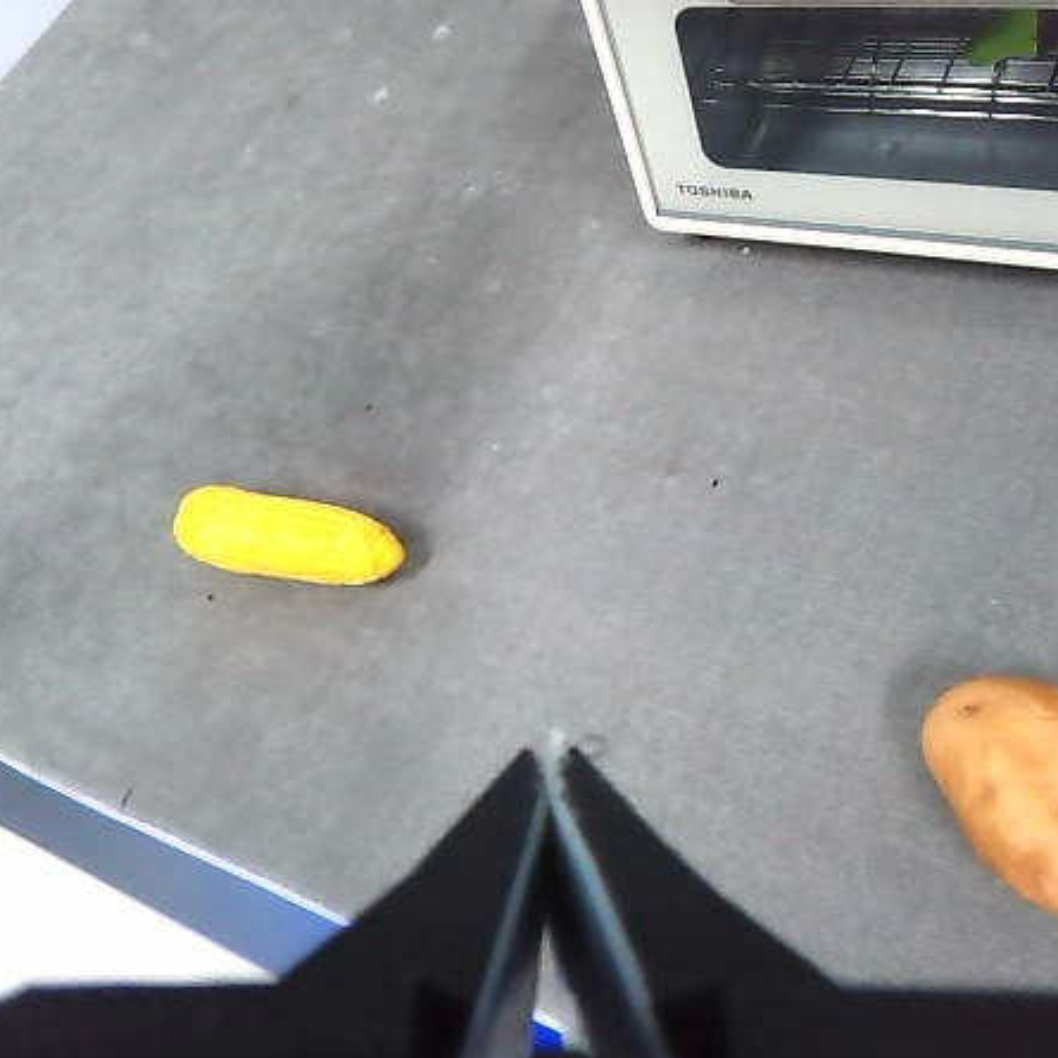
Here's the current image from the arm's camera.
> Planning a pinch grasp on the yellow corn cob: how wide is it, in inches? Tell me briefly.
1.7in or so.
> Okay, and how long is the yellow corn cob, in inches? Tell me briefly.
Best guess, 5.1in.
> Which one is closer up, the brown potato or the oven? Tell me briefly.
The brown potato is the nearer one.
